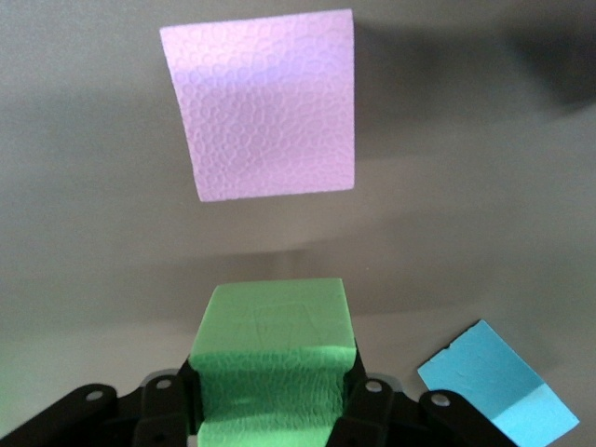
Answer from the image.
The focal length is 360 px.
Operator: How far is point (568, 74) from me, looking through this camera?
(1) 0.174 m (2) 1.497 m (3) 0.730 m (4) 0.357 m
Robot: (1)
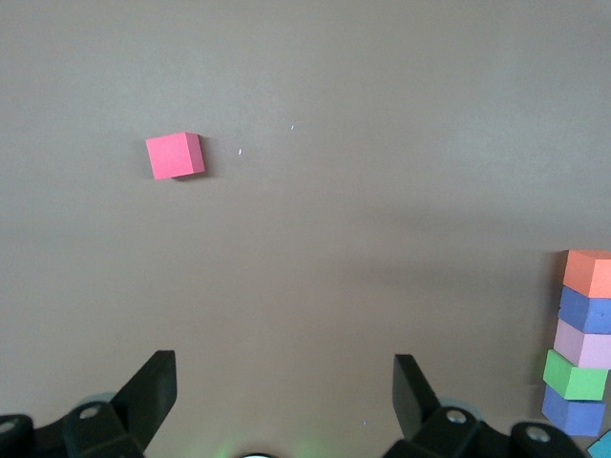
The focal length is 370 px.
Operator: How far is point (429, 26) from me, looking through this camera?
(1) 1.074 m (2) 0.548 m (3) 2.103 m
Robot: (2)
